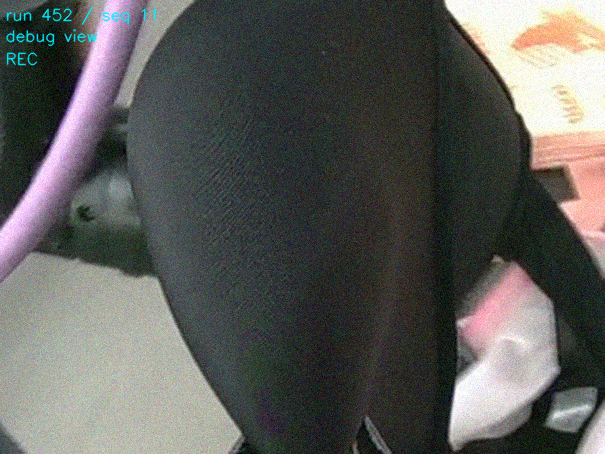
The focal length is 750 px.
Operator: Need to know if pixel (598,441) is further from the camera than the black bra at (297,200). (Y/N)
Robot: Y
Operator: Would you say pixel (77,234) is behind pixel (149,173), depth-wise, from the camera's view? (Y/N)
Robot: Y
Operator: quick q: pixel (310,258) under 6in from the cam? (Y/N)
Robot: Y
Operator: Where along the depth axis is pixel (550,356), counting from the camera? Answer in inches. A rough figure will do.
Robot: approximately 11in
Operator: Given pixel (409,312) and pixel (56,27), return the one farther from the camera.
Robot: pixel (56,27)
